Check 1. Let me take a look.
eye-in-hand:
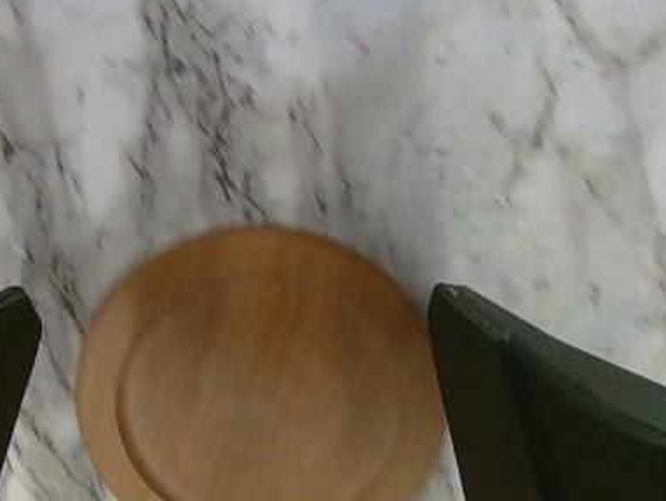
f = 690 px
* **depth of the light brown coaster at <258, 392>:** 16cm
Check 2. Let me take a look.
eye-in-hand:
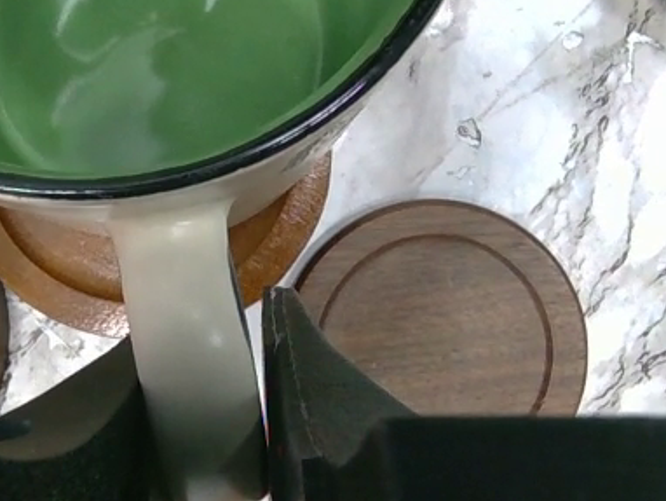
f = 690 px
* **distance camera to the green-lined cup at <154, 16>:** 16cm
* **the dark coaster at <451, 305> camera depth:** 20cm
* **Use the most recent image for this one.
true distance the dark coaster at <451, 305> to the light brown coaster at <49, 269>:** 12cm
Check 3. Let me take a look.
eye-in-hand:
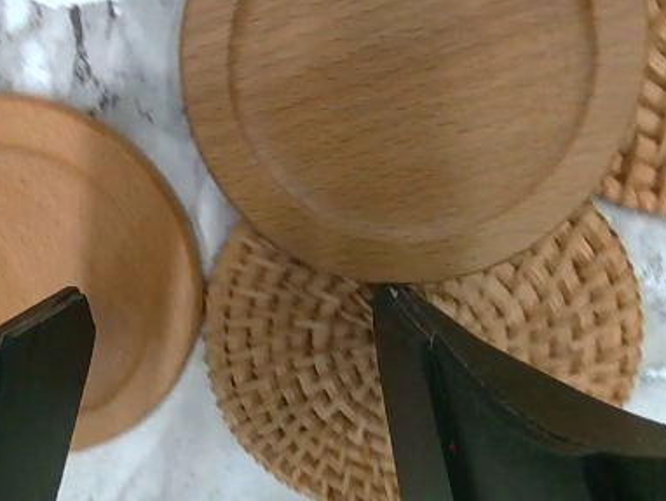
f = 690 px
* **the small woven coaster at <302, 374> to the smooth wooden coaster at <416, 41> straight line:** 8cm
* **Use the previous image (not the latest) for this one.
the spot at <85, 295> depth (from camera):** 19cm
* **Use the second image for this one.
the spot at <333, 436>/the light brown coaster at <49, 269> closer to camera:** the spot at <333, 436>
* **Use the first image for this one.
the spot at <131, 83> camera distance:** 15cm
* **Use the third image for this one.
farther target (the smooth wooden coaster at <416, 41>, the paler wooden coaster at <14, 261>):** the paler wooden coaster
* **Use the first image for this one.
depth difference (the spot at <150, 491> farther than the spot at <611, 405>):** 9cm
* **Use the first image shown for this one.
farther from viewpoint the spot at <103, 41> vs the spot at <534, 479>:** the spot at <103, 41>
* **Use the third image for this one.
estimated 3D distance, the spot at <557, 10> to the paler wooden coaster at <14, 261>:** 13cm
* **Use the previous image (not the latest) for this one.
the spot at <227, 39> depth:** 16cm
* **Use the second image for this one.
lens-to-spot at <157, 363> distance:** 9cm
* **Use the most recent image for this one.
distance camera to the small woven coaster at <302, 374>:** 16cm
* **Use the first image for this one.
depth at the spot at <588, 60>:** 15cm
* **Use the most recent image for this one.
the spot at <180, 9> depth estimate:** 14cm
